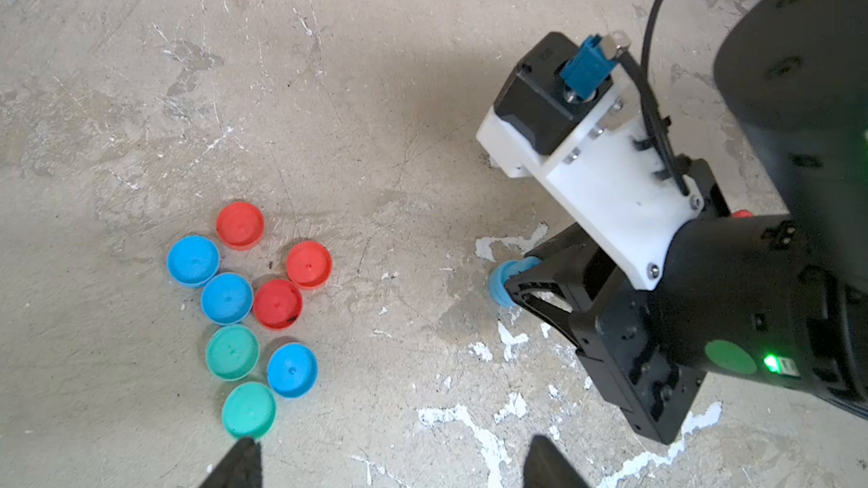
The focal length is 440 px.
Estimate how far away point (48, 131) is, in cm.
25.1
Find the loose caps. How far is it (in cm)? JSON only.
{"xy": [244, 302], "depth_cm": 24.0}
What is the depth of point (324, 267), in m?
0.260
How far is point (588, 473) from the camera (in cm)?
26.1
